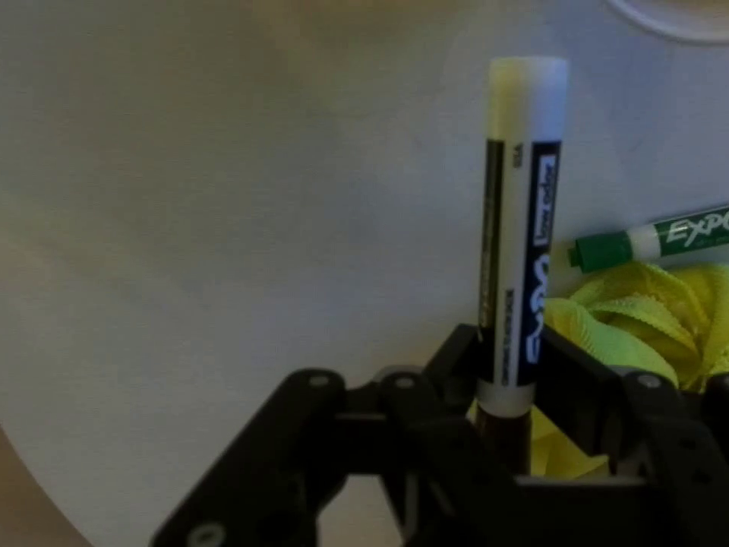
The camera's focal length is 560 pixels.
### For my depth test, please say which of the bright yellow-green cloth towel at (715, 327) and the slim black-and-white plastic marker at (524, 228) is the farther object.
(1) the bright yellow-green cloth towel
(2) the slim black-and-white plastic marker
1

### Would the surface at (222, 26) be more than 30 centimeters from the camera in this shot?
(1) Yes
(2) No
2

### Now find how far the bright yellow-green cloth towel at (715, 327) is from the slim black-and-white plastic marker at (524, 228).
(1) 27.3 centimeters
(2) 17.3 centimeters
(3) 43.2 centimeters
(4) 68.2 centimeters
2

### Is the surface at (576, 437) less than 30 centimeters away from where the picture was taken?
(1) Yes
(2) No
1

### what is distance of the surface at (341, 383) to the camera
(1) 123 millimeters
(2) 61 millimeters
1

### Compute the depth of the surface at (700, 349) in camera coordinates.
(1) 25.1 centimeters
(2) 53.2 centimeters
1

